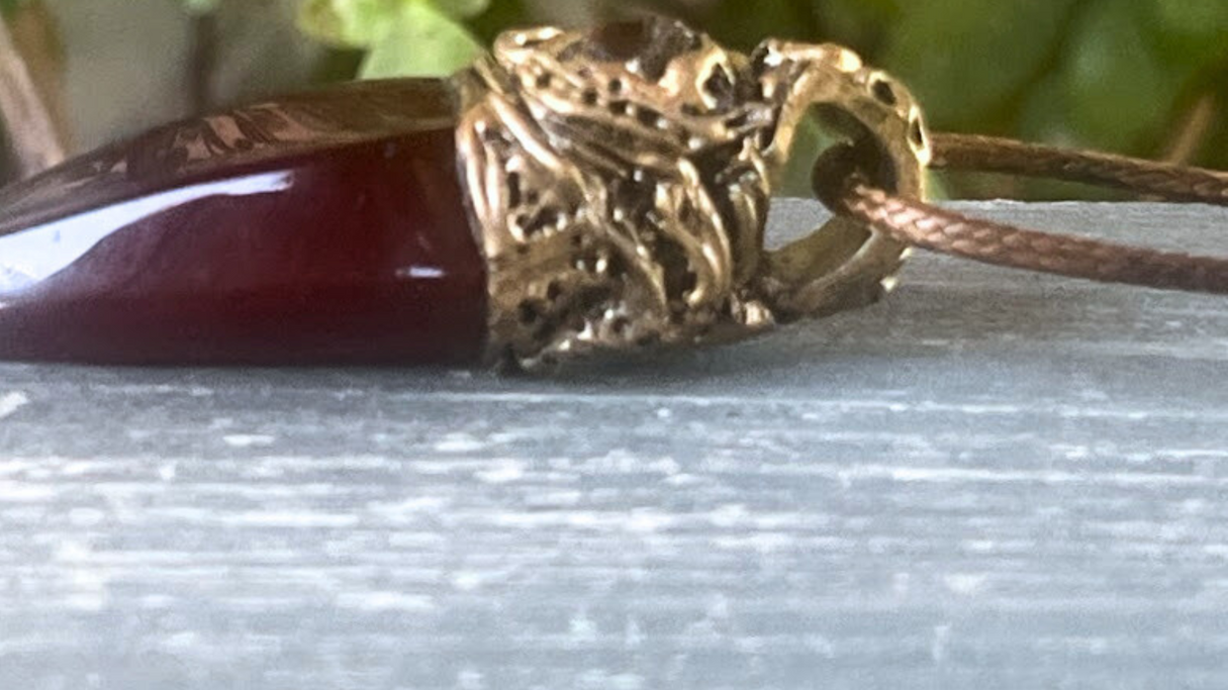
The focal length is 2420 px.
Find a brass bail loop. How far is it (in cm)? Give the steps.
Pixel: (662, 185)
Endpoints: (469, 202), (925, 163)
Apparent size = √((925 - 469)² + (202 - 163)²) = 458 px
True size ≈ 2.2 cm
Distance = focal length × true size / apparent size = 2420 × 2.2 / 458 = 11.6 cm
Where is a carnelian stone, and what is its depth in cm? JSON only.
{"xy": [214, 245], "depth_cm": 11.4}
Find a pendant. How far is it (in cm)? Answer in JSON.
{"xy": [433, 215], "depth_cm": 11.4}
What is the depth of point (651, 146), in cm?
11.3
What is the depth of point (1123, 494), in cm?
11.0
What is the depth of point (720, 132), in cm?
11.4
